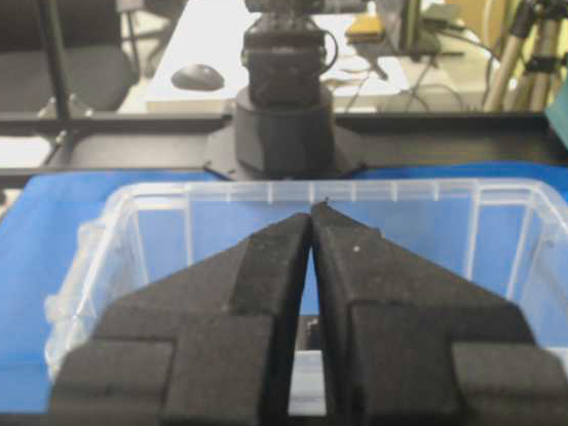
The camera sees point (199, 125) at a depth of 0.81 m.
The camera sees point (335, 177) at a depth of 0.65 m.
The camera sees point (449, 248) at a depth of 0.52 m.
